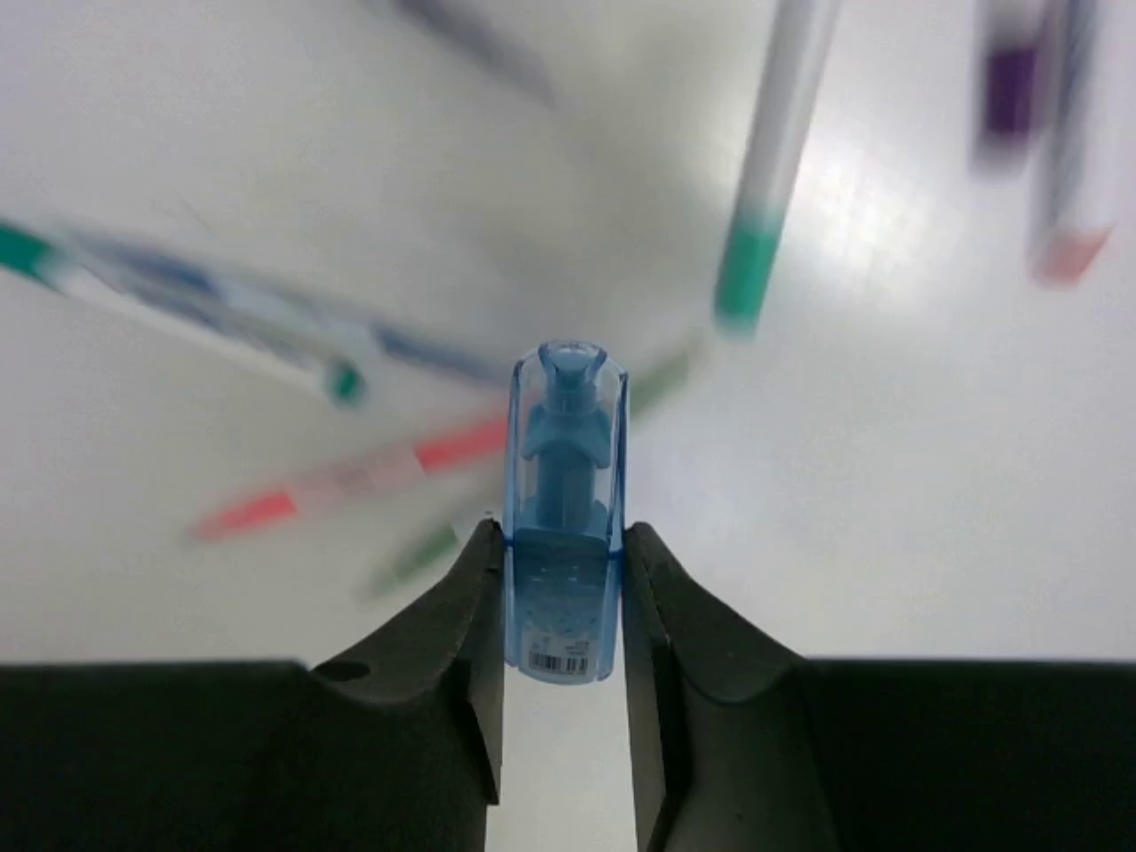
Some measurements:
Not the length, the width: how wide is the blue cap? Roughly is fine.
1 inch

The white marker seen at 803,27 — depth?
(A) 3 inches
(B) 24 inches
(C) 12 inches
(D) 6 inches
(D)

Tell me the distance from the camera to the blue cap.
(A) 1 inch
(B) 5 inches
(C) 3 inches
(B)

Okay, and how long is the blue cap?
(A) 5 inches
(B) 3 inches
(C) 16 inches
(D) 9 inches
(B)

